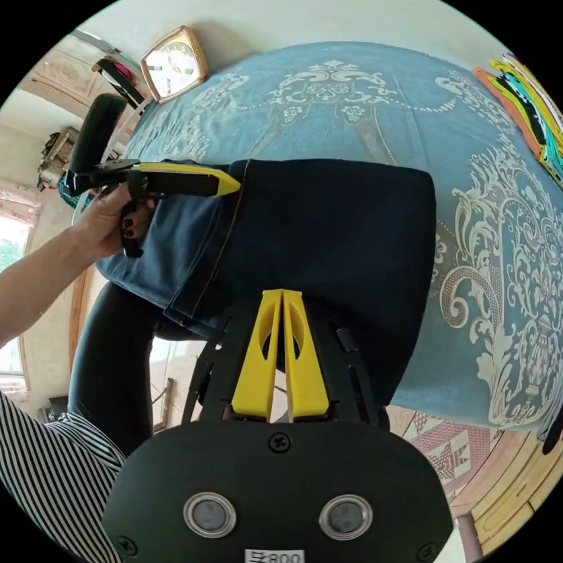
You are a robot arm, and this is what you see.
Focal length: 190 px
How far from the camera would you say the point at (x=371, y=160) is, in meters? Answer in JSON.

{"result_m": 0.240}

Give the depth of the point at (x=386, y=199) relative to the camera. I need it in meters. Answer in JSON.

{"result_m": 0.184}

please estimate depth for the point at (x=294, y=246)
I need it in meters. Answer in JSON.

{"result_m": 0.216}

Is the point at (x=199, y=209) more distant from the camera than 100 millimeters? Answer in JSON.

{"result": true}

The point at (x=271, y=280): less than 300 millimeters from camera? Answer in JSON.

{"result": true}

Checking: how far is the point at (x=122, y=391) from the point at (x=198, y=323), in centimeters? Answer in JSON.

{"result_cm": 30.7}

